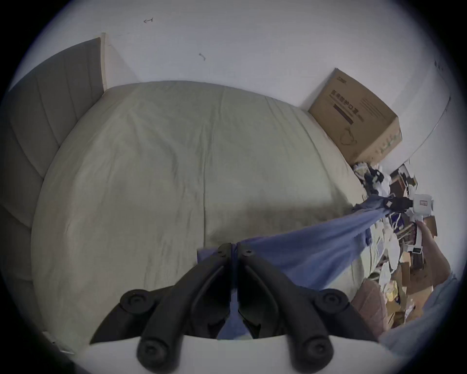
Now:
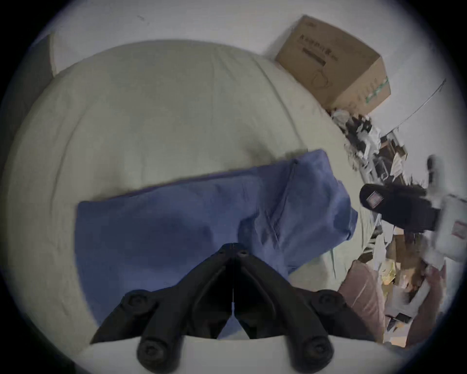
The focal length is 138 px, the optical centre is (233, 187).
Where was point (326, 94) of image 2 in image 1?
[351, 151]
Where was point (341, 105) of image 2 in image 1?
[362, 159]
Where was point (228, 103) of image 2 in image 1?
[302, 183]
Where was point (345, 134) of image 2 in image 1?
[363, 184]
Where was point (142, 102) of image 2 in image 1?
[257, 179]
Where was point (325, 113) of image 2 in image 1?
[349, 169]
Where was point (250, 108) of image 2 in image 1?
[313, 185]
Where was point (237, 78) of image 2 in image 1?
[299, 152]
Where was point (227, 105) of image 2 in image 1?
[302, 185]
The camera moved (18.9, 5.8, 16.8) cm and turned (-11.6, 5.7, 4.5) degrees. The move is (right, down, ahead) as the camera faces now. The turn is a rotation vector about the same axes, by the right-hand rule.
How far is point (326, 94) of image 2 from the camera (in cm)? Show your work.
In image 1: (351, 151)
Lens distortion: too large to triangulate
Estimated depth ~ 50.7 cm
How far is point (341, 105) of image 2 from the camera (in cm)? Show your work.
In image 1: (362, 159)
Lens distortion: too large to triangulate
Estimated depth ~ 51.1 cm
